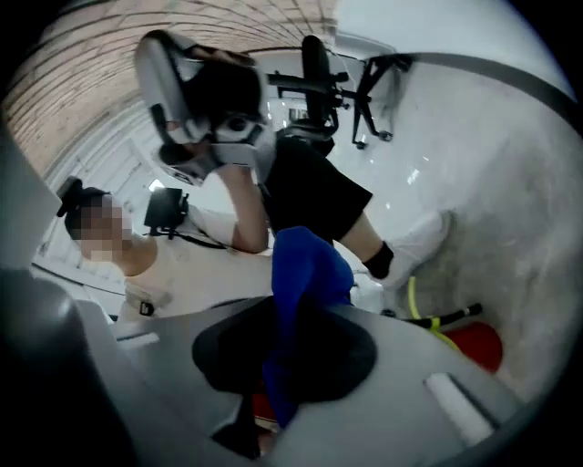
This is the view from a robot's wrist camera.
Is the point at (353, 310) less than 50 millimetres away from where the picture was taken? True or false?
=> false
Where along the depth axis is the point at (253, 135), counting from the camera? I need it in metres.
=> 0.107 metres
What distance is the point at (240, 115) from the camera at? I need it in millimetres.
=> 100 millimetres
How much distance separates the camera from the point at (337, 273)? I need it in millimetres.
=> 103 millimetres
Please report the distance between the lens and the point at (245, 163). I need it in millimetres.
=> 128 millimetres
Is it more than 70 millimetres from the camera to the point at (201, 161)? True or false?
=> true
